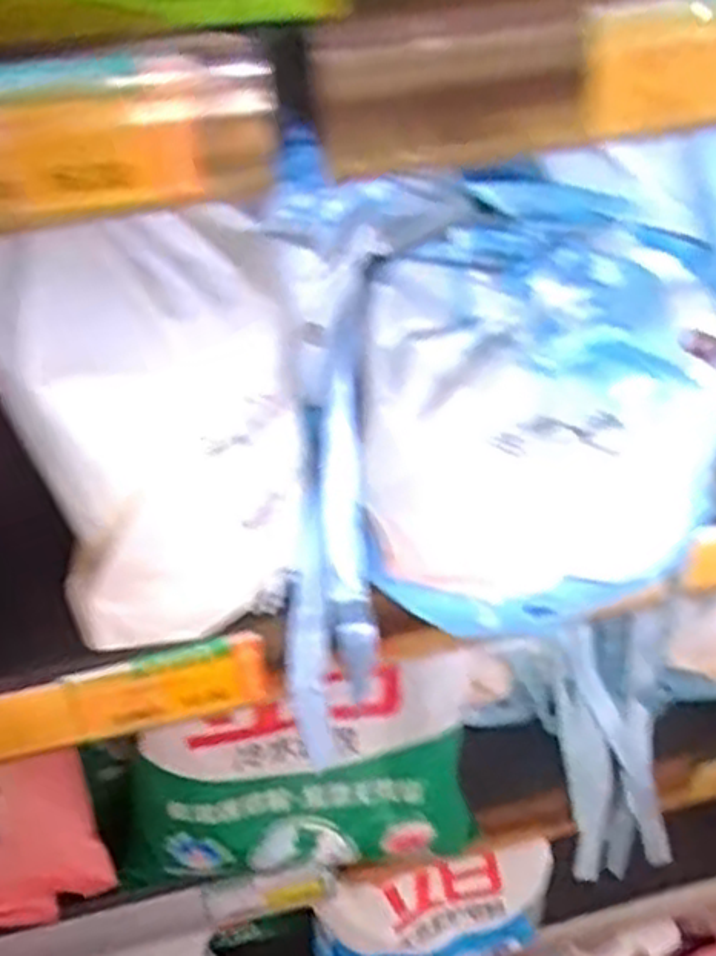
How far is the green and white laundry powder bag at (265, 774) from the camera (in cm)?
63.9
